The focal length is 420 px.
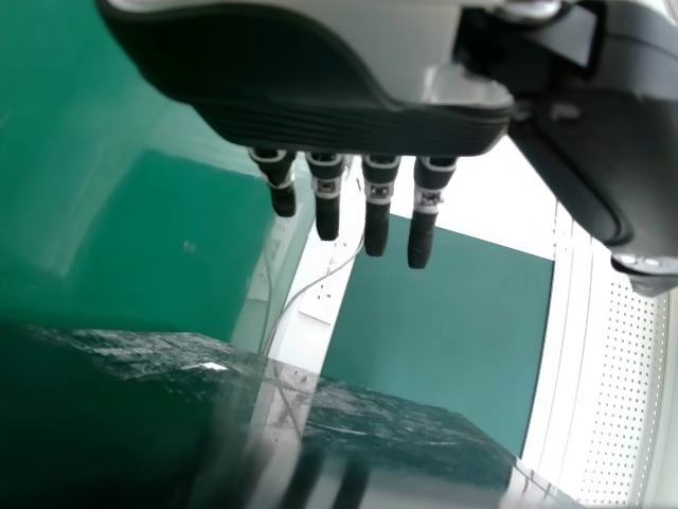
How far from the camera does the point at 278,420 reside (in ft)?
0.589

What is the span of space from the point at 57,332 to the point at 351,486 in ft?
0.527

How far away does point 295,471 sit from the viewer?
0.127 meters

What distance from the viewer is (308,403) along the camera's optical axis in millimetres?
233

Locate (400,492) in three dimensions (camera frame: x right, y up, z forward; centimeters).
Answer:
(1.9, -8.8, 12.9)

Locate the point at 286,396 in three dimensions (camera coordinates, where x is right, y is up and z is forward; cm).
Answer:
(-3.7, -9.1, 23.4)

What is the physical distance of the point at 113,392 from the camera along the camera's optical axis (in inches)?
5.36

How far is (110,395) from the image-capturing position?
0.133 metres

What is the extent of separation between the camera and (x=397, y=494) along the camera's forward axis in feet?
0.416

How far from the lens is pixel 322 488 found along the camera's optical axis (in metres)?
0.119

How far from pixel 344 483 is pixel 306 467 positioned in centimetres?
1.5

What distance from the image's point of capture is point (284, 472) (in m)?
0.125

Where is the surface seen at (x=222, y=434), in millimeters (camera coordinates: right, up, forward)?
(-47, -72, 141)

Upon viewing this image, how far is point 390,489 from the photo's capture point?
0.428 feet
